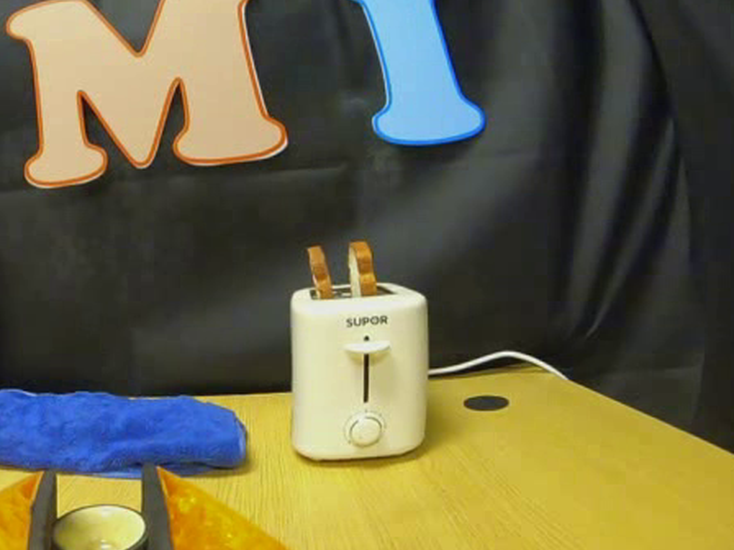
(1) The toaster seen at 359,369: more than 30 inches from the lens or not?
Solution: no
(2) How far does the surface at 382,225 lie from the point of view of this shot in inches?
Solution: 28.4 inches
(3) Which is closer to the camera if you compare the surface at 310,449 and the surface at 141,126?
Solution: the surface at 310,449
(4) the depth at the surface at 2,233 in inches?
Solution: 25.1 inches
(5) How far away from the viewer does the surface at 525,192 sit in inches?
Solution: 28.8 inches
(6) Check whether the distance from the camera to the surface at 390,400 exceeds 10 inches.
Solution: yes
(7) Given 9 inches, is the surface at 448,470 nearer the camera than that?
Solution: no
